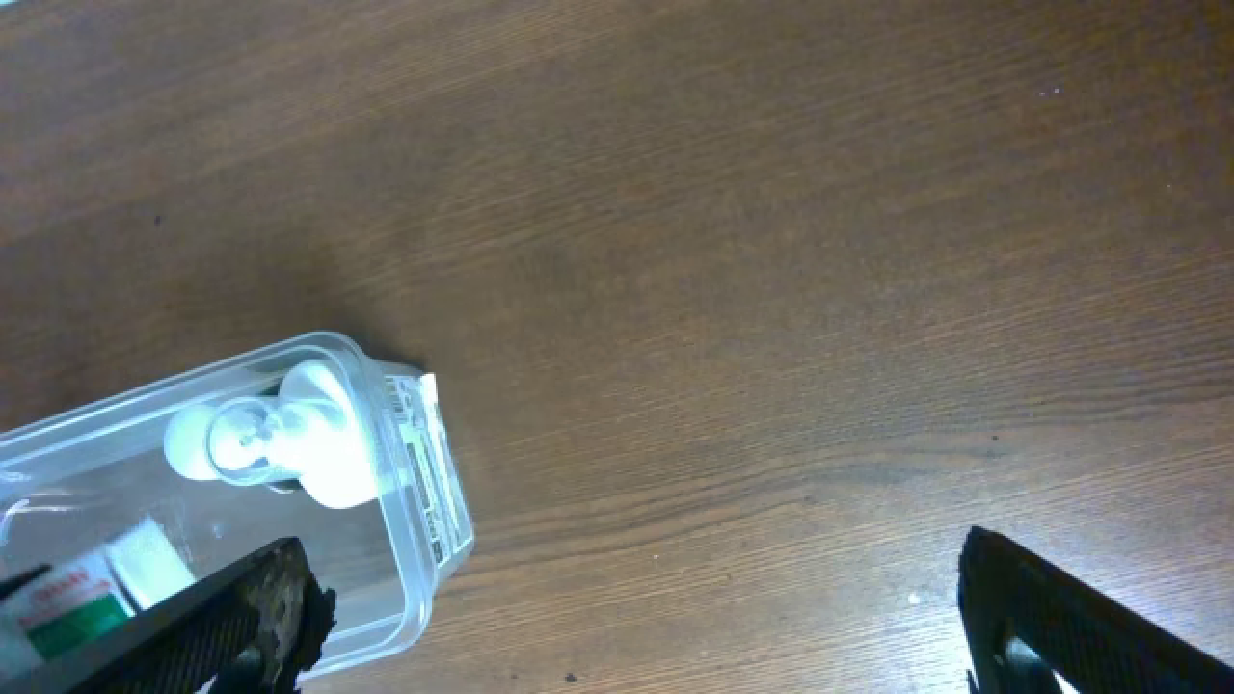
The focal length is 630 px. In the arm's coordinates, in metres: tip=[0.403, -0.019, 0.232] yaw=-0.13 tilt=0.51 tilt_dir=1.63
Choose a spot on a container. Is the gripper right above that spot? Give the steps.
Container: at (91, 480)
Spot straight below the gripper: (662, 442)
Offset right in the picture ≈ -0.341 m
Offset up in the picture ≈ -0.027 m
Picture right, in the arm's axes = (cos(yaw), sin(yaw)) = (cos(-0.13), sin(-0.13)) = (0.992, -0.130)
Picture up, in the arm's axes = (-sin(yaw), cos(yaw)) = (0.130, 0.992)
Move = offset right × picture right + offset up × picture up = -0.341 × (0.992, -0.130) + (-0.027) × (0.130, 0.992) = (-0.342, 0.018) m
Goal = tip + move = (0.403, -0.019) + (-0.342, 0.018) = (0.061, -0.001) m
Length of the move = √((-0.342)² + 0.018²) = 0.342 m
Lined up (within 0.02 m)? 0.342 ≥ 0.02, so no
